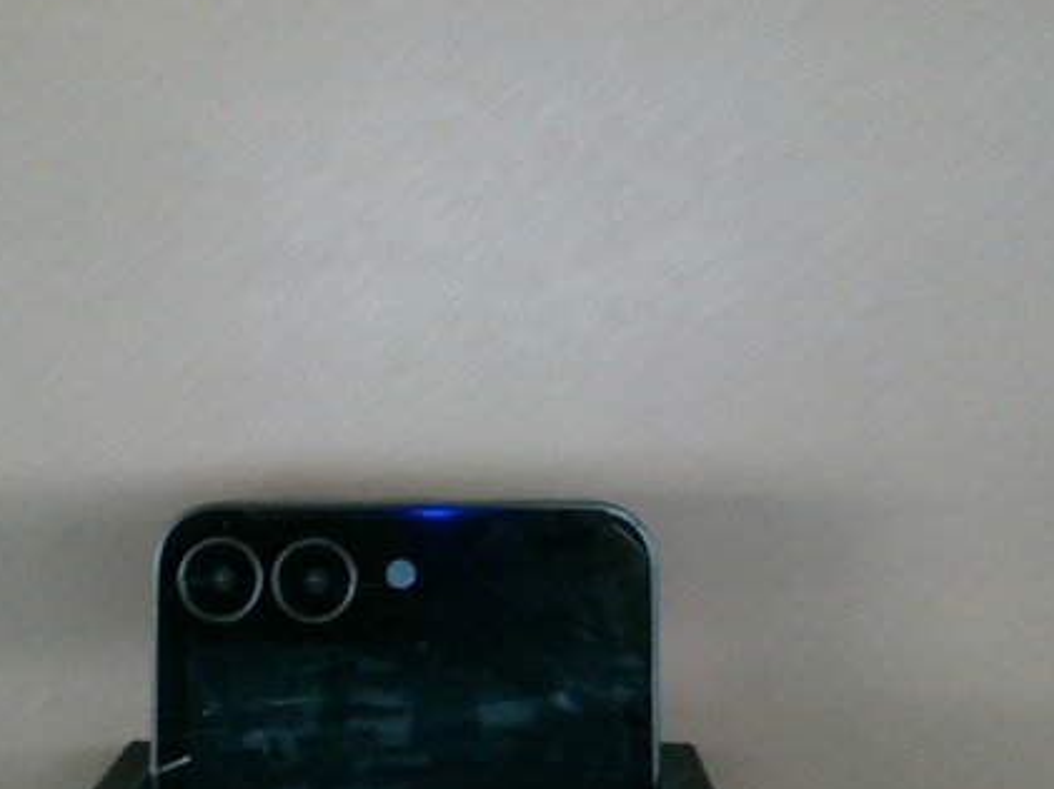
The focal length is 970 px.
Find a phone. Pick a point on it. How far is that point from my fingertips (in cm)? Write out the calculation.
Where the fingertips would meet: at (410, 778), depth: about 16.4 cm
Phone: at (404, 695), depth: about 14.1 cm
Forward = object depth - fingertip depth = 14.1 - 16.4 = -2.3 cm
Right of the fingertips: about 0.1 cm
Down from the fingertips: about -2.1 cm
Straight-line distance = sqrt(forward^2 + right^2 + down^2) = sqrt((-2.3)^2 + 0.1^2 + (-2.1)^2) = 3.1 cm
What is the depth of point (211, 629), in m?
0.14
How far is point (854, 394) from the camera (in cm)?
18.9
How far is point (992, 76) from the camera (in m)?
0.19
